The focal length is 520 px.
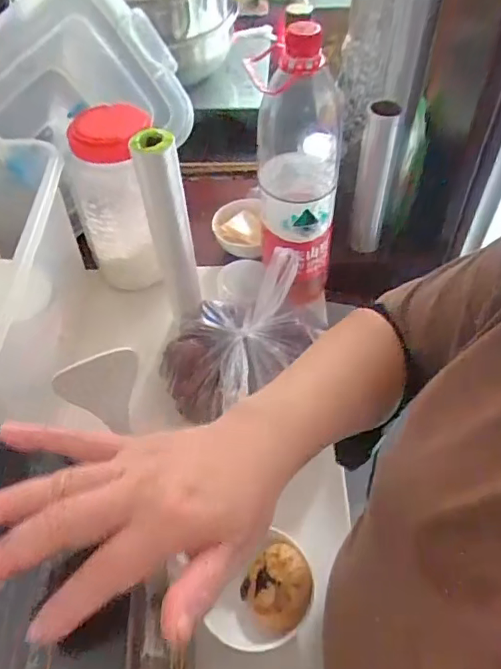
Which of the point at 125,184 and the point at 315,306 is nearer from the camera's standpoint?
the point at 125,184

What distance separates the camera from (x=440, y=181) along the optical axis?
0.691 metres

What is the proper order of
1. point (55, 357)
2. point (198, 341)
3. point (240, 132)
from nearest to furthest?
point (198, 341) → point (55, 357) → point (240, 132)

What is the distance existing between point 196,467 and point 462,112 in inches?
22.62

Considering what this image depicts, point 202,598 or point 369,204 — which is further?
point 369,204

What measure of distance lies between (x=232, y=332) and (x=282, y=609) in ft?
0.828

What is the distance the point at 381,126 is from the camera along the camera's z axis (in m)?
0.579

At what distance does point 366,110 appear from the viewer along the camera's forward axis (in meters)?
0.642

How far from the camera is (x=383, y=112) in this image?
1.922 feet

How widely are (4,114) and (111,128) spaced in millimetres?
242

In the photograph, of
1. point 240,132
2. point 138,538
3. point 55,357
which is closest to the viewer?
point 138,538

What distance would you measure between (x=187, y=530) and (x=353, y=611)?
0.191 metres

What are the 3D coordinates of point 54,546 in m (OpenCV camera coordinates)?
(-0.085, 0.092, 0.225)

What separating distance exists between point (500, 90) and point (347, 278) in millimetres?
300

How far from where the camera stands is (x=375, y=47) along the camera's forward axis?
21.97 inches

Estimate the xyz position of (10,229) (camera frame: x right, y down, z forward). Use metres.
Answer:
(-0.324, -0.143, 0.702)

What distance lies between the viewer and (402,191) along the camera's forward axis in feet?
2.245

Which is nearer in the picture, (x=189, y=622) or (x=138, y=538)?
(x=189, y=622)

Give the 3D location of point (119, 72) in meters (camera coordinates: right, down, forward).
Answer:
(-0.175, -0.351, 0.695)

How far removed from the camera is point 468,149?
0.671 metres

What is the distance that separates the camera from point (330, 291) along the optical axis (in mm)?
776

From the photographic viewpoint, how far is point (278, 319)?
0.538 m

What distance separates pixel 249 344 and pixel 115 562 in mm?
315
